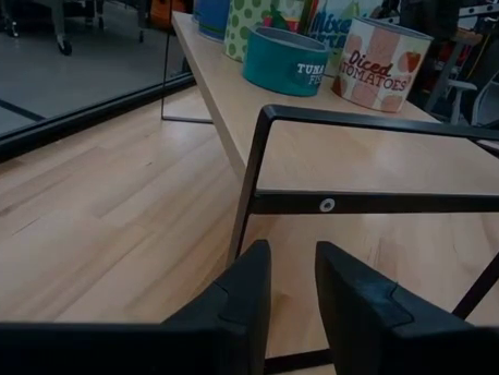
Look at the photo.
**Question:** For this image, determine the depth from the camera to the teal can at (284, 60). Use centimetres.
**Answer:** Estimated at 24.3 centimetres.

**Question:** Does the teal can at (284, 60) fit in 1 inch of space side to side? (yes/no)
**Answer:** no

